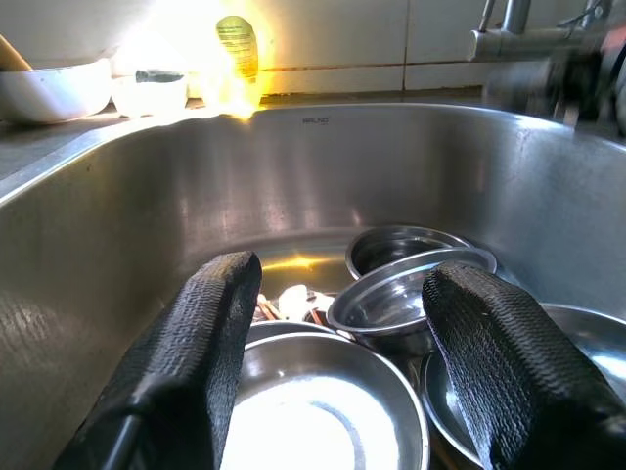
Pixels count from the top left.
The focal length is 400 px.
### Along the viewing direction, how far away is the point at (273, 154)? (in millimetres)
~493 mm

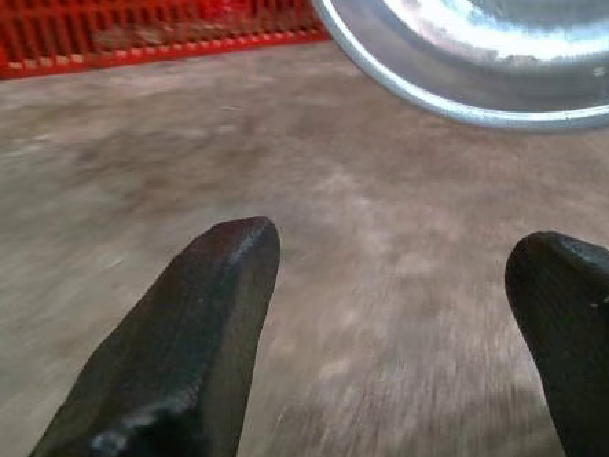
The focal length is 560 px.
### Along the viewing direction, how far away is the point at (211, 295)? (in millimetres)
~74 mm

